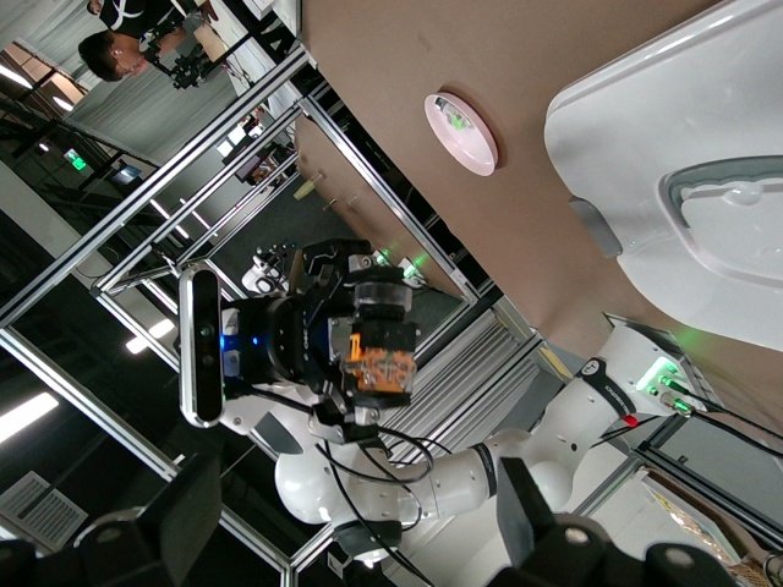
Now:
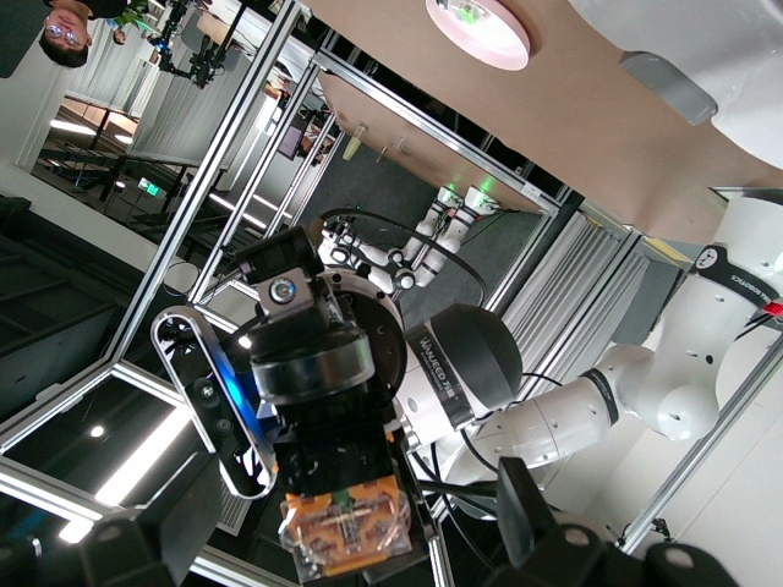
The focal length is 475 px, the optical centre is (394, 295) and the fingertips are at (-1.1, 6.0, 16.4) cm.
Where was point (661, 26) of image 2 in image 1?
[600, 189]
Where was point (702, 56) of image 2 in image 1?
[619, 216]
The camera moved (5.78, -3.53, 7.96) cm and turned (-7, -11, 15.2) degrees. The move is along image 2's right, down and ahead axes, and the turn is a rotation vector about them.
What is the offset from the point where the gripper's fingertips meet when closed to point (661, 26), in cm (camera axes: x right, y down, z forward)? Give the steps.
Match in image 1: (600, 189)
Lens distortion: small
With the camera's turn undone = (600, 189) rotated by (7, 11, -15.2) degrees = (681, 39)
Shift in x = 681 - 661 = 20 px
Pixels from centre = 681 - 394 = 287 px
Depth = (focal length * move right - pixels from centre * move ahead) / shift = (475 * 5.78 - 287 * 7.96) / 20 = (2745.5 - 2284.52) / 20 = 460.98 / 20 = 23.0 cm
Right of the camera: about 13.1 cm
Down from the camera: about -13.2 cm
From the fingertips = (right, down, depth) - fingertips = (13.1, -13.2, 23.0) - (-1.1, 6.0, 16.4) = (14.2, -19.2, 6.6) cm
Between the fingers? no
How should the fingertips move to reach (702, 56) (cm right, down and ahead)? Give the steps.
Match in image 1: (619, 216)
Lens distortion: small, but the parallax is too slight for a reliable depth
Depth by eye: about 24.7 cm
Right of the camera: about 16.2 cm
Down from the camera: about -12.6 cm
From the fingertips = (right, down, depth) - fingertips = (16.2, -12.6, 24.7) - (-1.1, 6.0, 16.4) = (17.3, -18.6, 8.3) cm
Between the fingers? no
